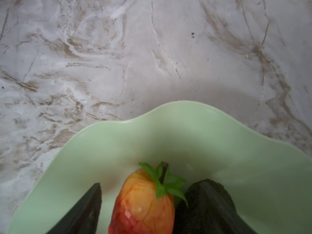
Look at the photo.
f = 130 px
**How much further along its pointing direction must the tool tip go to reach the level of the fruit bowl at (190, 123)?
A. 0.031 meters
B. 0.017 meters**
B.

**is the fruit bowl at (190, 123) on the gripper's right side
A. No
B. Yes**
B.

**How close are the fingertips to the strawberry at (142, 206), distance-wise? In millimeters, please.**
11 millimeters

